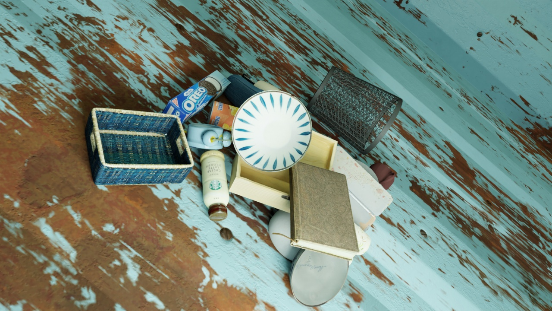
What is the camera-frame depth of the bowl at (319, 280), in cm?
85.7
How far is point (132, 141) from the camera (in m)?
0.779
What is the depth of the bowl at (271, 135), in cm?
88.3
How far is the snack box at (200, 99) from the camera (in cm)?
102.5
